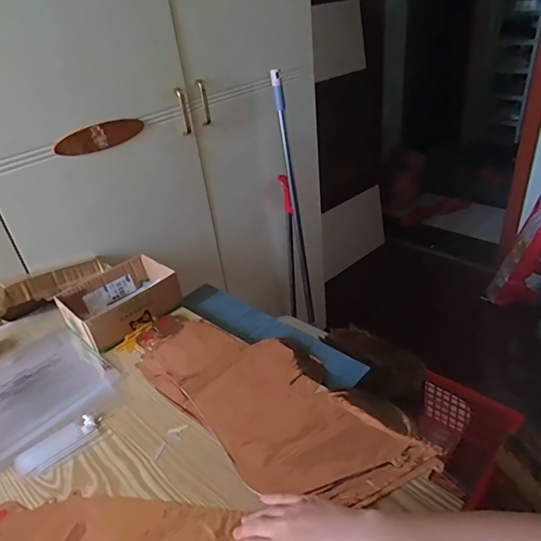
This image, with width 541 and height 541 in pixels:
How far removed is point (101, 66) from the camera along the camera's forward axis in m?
0.872

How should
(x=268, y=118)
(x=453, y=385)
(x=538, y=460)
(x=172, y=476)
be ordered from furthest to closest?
(x=268, y=118), (x=453, y=385), (x=538, y=460), (x=172, y=476)

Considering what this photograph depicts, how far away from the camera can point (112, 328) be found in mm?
737

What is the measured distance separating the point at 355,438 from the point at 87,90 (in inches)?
31.96

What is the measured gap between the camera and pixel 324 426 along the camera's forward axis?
56.8 centimetres

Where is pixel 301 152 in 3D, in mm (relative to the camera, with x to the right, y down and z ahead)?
(107, -410, 1499)

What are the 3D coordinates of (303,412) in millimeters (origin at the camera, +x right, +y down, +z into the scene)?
(45, 194, 590)

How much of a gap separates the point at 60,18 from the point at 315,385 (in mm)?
803

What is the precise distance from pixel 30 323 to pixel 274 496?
60.2cm

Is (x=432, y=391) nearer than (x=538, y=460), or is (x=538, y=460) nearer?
(x=538, y=460)

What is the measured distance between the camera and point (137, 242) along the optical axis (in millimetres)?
1013

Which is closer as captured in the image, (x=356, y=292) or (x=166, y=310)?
(x=166, y=310)

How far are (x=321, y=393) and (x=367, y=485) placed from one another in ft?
0.484

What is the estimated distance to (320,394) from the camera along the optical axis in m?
0.619

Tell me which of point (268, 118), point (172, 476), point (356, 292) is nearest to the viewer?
point (172, 476)

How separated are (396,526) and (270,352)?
0.350 m

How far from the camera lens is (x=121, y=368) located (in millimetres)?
705

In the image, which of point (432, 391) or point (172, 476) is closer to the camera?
point (172, 476)

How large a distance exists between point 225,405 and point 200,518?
0.152m

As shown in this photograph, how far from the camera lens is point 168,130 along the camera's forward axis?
3.235 feet

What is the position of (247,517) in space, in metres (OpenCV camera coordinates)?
(-0.025, 0.270, 0.474)

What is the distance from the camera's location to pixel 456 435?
1013 mm

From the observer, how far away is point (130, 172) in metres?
0.958
